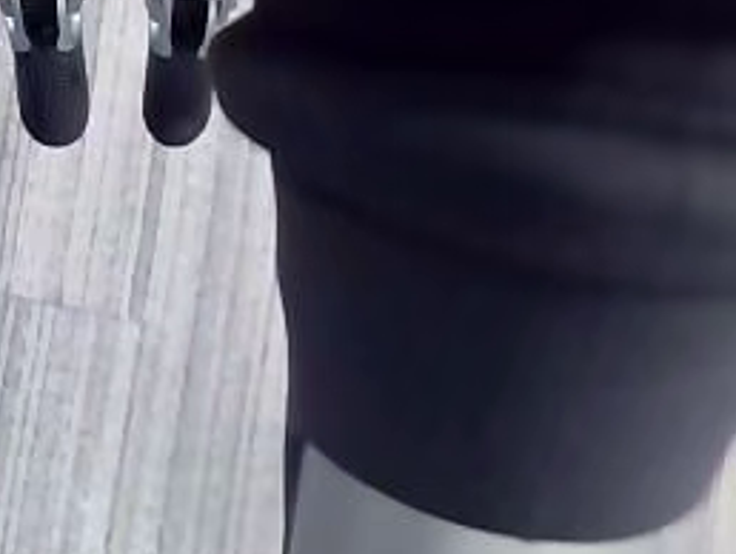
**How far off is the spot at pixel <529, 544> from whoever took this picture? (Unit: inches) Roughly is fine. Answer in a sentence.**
The camera is separated from the spot at pixel <529, 544> by 3 inches.

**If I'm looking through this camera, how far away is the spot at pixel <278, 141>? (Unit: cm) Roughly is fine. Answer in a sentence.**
The z-distance from the camera to the spot at pixel <278, 141> is 7 centimeters.

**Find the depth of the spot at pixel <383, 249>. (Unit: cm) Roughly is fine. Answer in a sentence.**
The depth of the spot at pixel <383, 249> is 6 centimeters.

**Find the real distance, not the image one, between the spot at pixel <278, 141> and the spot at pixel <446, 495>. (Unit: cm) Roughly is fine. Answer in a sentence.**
Between the spot at pixel <278, 141> and the spot at pixel <446, 495>, the distance is 3 centimeters.

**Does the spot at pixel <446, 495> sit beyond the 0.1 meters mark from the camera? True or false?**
False

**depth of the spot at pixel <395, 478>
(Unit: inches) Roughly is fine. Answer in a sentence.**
The estimated depth of the spot at pixel <395, 478> from the camera is 3 inches.

